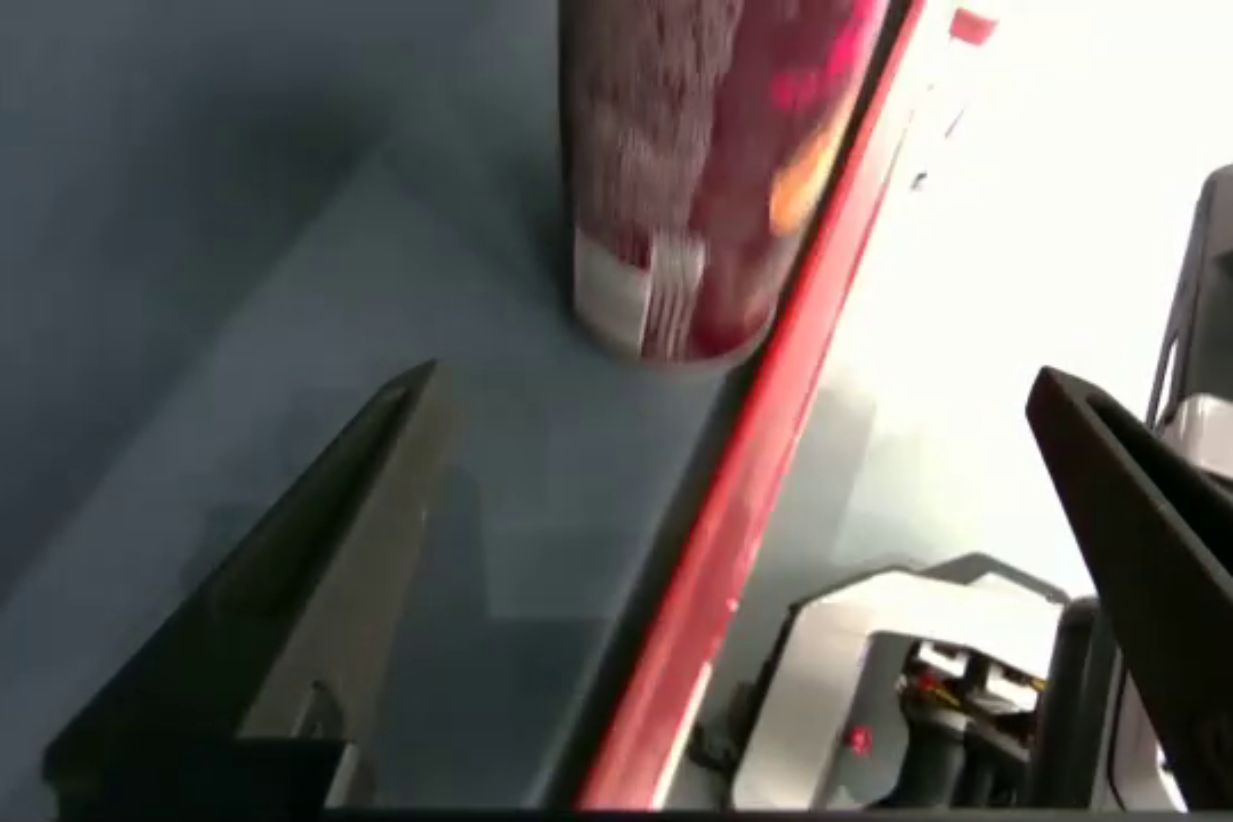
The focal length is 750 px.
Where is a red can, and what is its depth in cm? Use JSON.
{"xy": [713, 83], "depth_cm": 13.5}
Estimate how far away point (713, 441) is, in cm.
21.5
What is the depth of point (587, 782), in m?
0.177
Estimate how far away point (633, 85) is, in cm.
14.0
